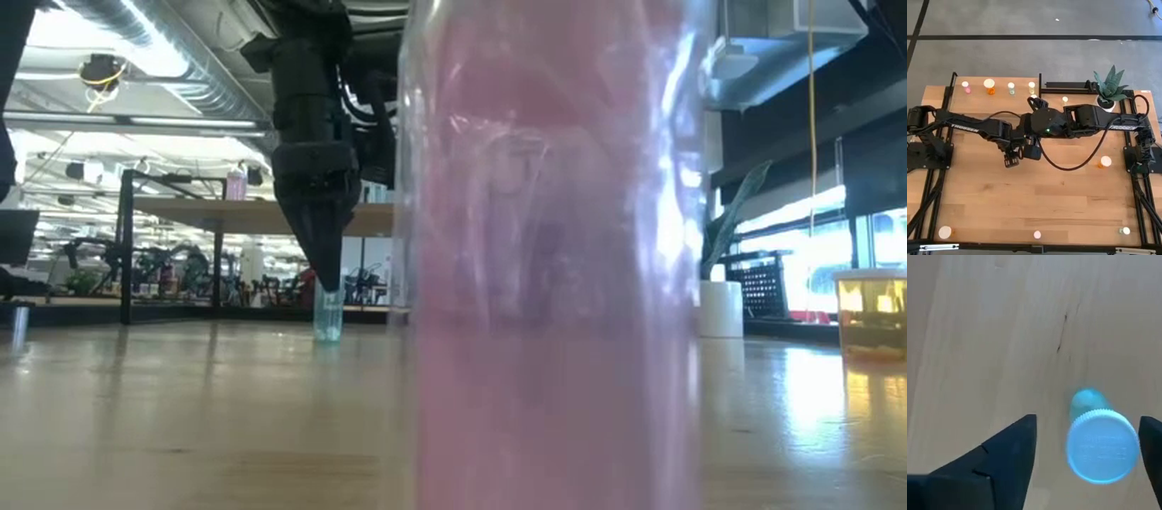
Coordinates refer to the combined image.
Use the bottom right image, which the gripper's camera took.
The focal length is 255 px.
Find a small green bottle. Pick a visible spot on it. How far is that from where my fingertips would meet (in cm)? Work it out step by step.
Where the fingertips would meet: pixel (1090, 428), depth ≈ 11.0 cm
Small green bottle: pixel (1099, 440), depth ≈ 8.7 cm
Ahead = object depth − fingertip depth = 8.7 − 11.0 = -2.3 cm
Right of the fingertips ≈ 0.1 cm
Down from the fingertips ≈ 0.0 cm
Total distance = √(ahead² + right² + down²) = √((-2.3)² + 0.1² + 0.0²) = 2.3 cm
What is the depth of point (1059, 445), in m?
0.151
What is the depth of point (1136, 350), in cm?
14.2
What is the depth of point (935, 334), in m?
0.141
